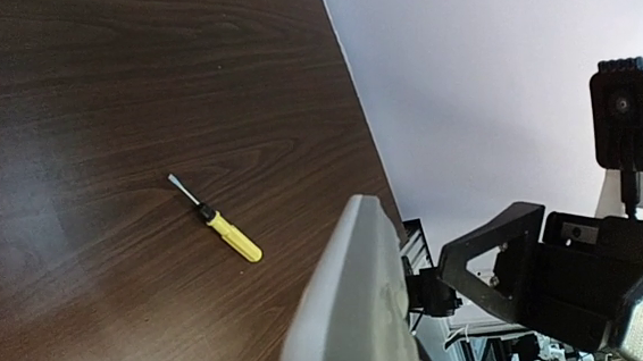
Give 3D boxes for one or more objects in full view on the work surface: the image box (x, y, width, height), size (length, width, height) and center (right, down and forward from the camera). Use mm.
yellow screwdriver: [168, 174, 94, 88]; [137, 20, 16]; [-118, 47, 418] mm

